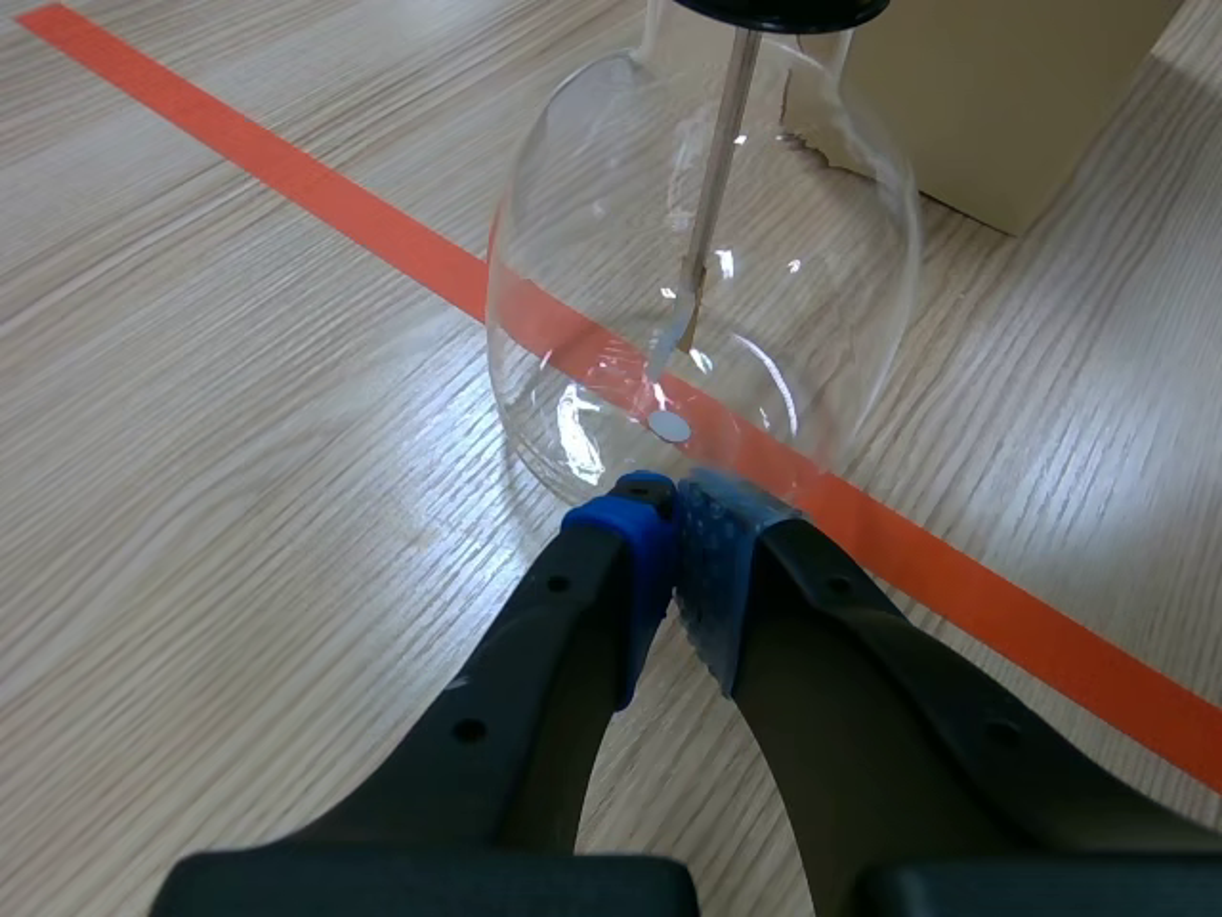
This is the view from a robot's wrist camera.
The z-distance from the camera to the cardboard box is 9 in.
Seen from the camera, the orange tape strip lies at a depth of 7 in.
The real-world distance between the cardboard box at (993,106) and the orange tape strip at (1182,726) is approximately 7 in.
